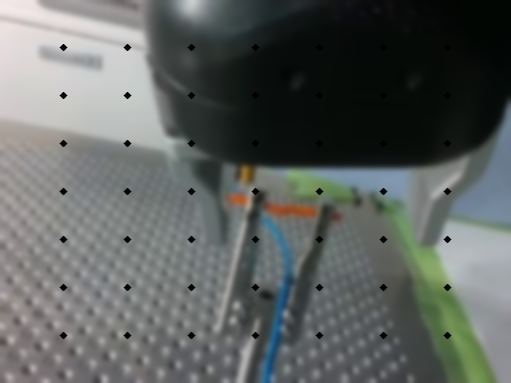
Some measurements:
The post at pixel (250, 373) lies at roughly eight inches from the camera.
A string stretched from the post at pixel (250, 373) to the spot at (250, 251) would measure two inches.
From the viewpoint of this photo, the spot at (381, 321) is seventeen inches away.
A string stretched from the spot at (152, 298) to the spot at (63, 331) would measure three inches.
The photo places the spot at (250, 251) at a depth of eight inches.
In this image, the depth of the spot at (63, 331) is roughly thirteen inches.
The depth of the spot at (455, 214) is twenty-eight inches.
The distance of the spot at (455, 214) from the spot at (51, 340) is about twenty-one inches.
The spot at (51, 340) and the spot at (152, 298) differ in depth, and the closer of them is the spot at (51, 340).
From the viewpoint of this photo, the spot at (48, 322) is fourteen inches away.
